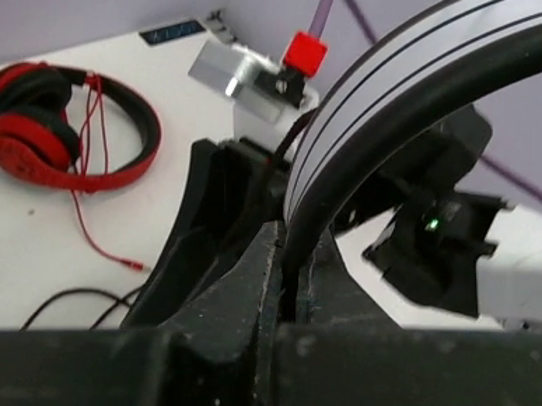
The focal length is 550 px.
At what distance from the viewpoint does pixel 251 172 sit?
0.306 m

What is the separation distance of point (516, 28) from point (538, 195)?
648 mm

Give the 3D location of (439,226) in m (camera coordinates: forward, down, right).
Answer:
(0.344, 0.015, 0.107)

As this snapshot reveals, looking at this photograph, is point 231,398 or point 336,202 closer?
point 231,398

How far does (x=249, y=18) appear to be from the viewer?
908mm

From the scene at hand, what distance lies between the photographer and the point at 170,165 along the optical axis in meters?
0.710

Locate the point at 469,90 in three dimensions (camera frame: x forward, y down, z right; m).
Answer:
(0.086, -0.018, 0.032)

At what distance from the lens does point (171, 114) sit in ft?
2.496

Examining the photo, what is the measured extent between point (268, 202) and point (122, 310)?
35.8 cm

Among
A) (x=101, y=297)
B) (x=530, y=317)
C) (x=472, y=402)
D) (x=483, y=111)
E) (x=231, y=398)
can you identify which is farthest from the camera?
(x=483, y=111)

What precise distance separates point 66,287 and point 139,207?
12.5 centimetres

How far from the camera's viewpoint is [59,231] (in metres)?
0.616

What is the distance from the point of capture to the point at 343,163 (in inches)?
3.88

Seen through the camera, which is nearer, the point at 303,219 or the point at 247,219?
the point at 303,219

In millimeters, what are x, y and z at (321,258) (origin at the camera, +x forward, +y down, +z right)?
(114, 11, 11)

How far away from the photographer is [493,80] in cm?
8.4

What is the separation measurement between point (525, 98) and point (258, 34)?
1.496 feet

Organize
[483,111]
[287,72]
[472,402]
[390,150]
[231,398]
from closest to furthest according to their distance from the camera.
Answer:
[472,402] → [231,398] → [390,150] → [287,72] → [483,111]

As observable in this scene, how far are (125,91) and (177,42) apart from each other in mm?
178

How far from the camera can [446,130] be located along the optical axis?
29.7cm

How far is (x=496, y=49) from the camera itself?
8.3 cm

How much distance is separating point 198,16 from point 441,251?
70.7cm

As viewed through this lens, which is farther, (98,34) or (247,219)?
(98,34)
